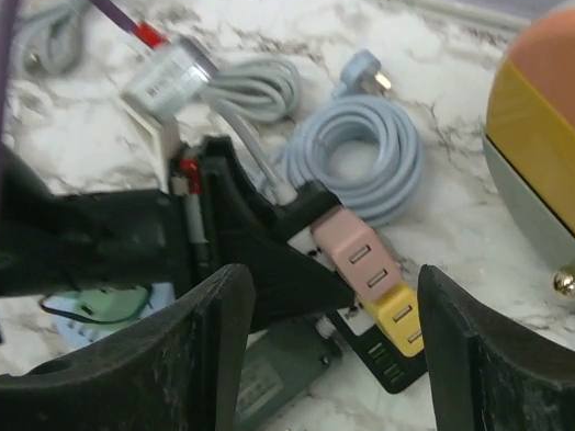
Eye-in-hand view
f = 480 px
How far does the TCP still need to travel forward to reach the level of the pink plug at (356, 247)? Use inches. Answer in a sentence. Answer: In the pointing direction, the distance still to close between the jaws and the pink plug at (356, 247) is 2.4 inches.
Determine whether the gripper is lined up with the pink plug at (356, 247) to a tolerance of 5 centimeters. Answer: nope
